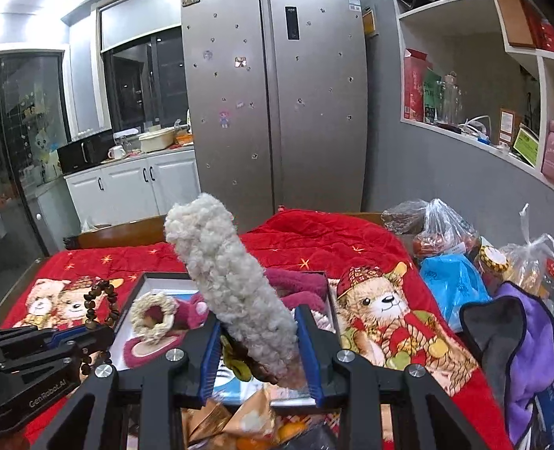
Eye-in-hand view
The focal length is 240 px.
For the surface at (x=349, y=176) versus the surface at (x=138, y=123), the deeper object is the surface at (x=138, y=123).
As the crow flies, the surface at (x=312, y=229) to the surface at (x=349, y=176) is 0.86m.
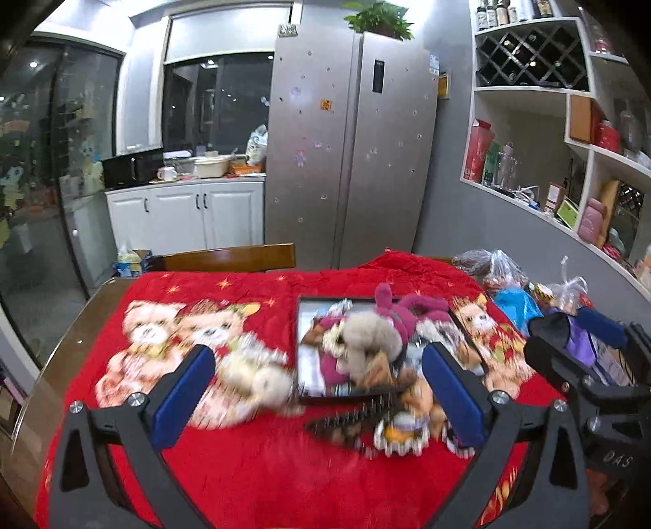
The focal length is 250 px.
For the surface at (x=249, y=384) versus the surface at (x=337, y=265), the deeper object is the surface at (x=337, y=265).
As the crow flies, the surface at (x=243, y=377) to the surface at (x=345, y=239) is 1.20m.
